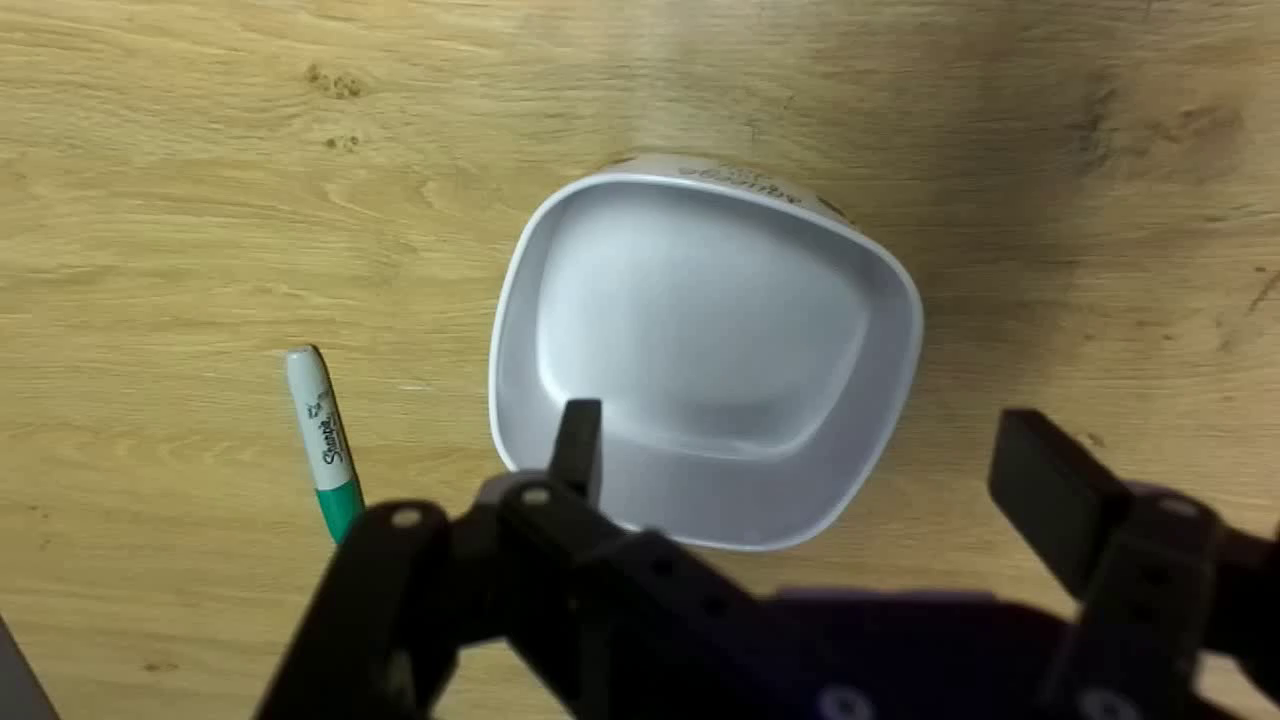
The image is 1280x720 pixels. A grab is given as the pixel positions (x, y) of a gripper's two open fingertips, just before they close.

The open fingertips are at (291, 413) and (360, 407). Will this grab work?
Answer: Yes

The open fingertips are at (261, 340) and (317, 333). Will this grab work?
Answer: No

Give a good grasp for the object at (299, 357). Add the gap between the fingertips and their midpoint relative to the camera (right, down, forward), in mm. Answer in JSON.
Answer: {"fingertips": [[285, 435], [383, 434]], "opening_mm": 60, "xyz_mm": [-181, 43, 425]}

